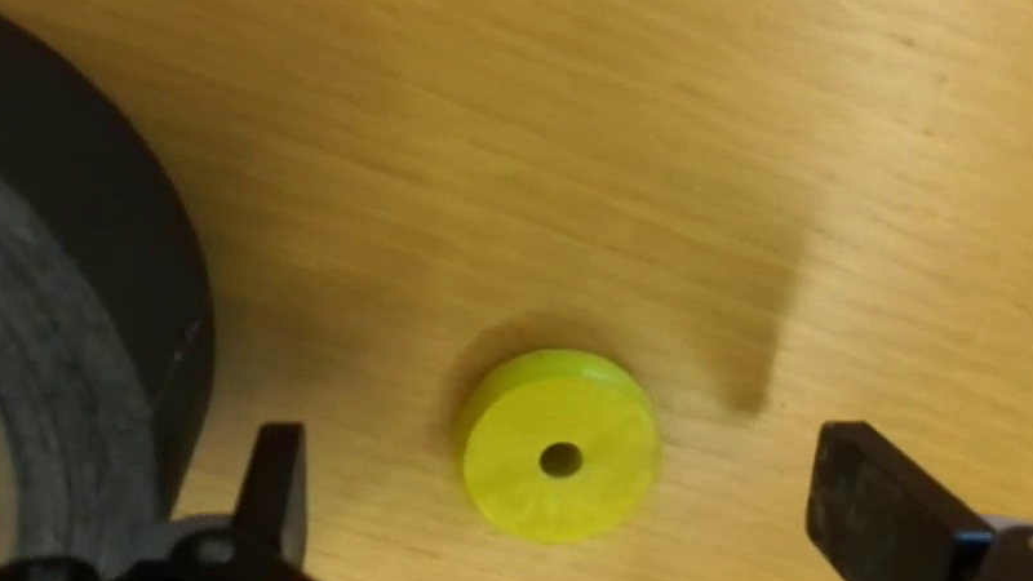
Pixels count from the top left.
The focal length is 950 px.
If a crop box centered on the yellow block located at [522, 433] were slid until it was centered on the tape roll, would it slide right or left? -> left
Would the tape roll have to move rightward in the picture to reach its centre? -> yes
